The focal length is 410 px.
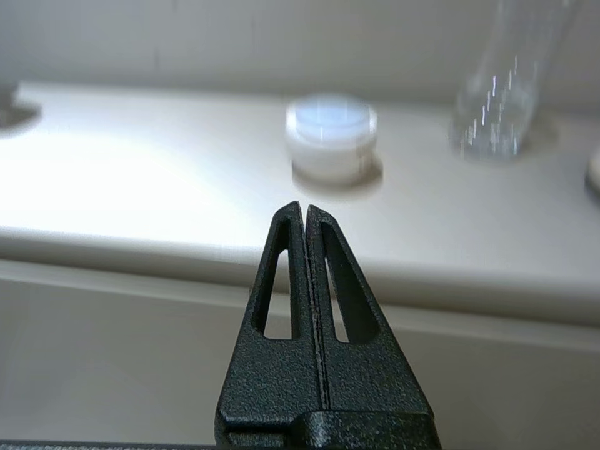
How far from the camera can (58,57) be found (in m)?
0.526

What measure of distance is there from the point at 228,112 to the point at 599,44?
1.318 ft

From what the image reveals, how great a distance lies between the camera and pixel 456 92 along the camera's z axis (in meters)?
0.500

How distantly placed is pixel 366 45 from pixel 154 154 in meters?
0.274

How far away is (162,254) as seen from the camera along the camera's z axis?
0.285 m

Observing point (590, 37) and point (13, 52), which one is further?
point (13, 52)

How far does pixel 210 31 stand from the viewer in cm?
48.7

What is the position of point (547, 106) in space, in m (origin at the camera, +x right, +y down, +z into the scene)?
(0.290, -0.139, 0.498)

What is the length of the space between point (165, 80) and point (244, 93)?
108 millimetres

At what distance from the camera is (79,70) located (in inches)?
21.04

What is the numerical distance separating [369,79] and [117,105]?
0.305 meters

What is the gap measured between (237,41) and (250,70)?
1.49 inches

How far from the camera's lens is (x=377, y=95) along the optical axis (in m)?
0.514

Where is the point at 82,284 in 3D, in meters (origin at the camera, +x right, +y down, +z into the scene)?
(-0.161, 0.044, 0.289)

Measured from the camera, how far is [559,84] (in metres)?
0.481

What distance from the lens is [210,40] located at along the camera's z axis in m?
0.493

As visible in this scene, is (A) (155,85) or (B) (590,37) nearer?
(B) (590,37)

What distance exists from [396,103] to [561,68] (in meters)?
0.177

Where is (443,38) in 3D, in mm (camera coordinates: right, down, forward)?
(158, -208, 465)

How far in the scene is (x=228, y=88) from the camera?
1.737ft
